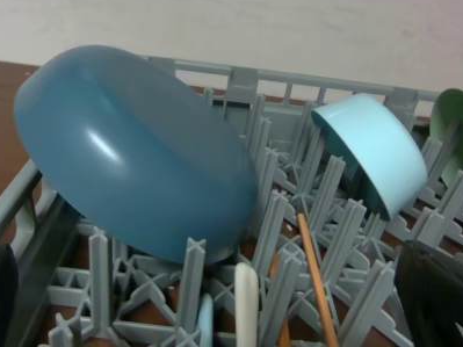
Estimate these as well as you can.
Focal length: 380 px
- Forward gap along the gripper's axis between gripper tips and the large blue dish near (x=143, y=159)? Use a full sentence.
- The along-axis distance from the fingertips to the large blue dish near (x=143, y=159) works out to 11.5 cm.
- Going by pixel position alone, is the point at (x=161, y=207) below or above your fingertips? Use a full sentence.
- The point at (x=161, y=207) appears above the fingertips in the picture.
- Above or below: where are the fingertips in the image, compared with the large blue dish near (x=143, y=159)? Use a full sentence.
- The fingertips appear below the large blue dish near (x=143, y=159) in the image.
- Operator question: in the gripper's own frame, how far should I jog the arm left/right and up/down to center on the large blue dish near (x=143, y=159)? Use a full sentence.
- The in-plane displacement from the gripper axis to the large blue dish near (x=143, y=159) amounts to 3.5 cm left and 2.8 cm down.
